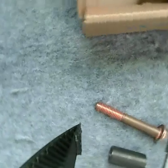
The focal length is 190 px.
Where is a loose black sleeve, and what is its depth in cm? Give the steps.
Position in the image: (127, 158)
Edges: (108, 153), (146, 163)
Size in the image = √((146 − 108)² + (163 − 153)²) = 39 px
Actual size ≈ 3.6 cm
Distance = focal length × actual size / size in the image = 190 × 3.6 / 39 = 17.5 cm
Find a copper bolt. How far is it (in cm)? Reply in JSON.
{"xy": [130, 120], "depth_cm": 18.1}
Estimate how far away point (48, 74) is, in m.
0.185
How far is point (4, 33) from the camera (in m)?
0.182
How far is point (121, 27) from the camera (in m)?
0.147
